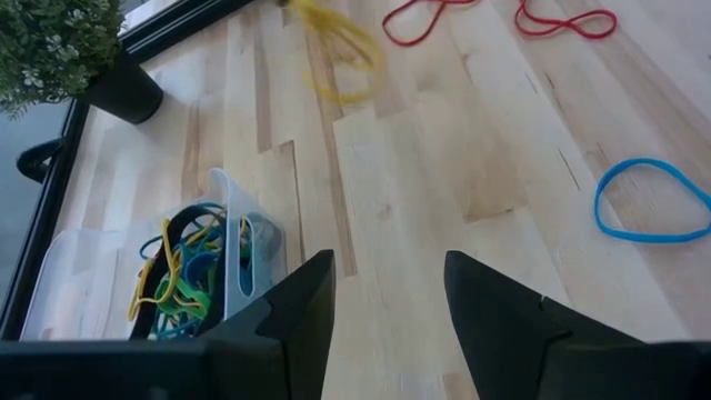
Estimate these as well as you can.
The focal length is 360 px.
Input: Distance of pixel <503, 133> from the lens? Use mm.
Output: About 277 mm.
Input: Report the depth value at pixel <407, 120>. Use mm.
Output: About 318 mm.
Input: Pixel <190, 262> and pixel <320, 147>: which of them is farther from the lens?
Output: Pixel <320, 147>.
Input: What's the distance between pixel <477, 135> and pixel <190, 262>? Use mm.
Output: About 244 mm.
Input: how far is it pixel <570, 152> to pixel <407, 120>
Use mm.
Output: About 131 mm.
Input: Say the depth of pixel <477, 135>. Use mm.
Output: About 286 mm.
